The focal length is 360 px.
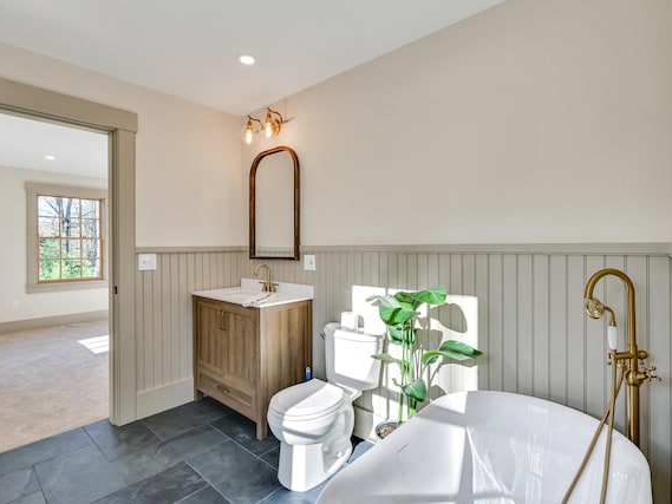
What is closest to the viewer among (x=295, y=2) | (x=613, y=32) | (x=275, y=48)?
(x=613, y=32)

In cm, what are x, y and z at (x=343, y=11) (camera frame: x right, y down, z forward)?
(4, -124, 183)

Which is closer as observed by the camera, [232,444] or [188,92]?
[232,444]

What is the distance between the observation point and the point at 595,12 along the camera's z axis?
4.93 feet

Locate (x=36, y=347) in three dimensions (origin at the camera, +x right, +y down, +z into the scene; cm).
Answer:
(-365, 116, 432)

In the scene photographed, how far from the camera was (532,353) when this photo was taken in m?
1.67

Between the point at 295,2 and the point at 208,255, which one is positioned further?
the point at 208,255

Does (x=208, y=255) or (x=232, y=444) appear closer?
(x=232, y=444)

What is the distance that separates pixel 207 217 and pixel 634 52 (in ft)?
9.35

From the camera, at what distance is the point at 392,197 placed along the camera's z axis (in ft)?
7.14

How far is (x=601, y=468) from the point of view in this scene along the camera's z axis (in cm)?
122

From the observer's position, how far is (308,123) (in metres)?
2.64

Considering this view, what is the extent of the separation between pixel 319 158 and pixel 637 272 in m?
1.91

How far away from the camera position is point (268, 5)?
5.85 feet

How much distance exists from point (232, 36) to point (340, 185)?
1.08 m

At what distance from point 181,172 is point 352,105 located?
1476 millimetres

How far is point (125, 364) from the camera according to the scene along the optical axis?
8.36ft

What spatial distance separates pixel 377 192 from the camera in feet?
7.39

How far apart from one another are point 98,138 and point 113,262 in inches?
86.3

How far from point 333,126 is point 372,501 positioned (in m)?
2.14

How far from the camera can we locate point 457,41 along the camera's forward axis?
191 centimetres

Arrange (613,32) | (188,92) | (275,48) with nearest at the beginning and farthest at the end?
(613,32)
(275,48)
(188,92)

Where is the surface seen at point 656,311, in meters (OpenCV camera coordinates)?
(1.25, 0.23, 1.39)
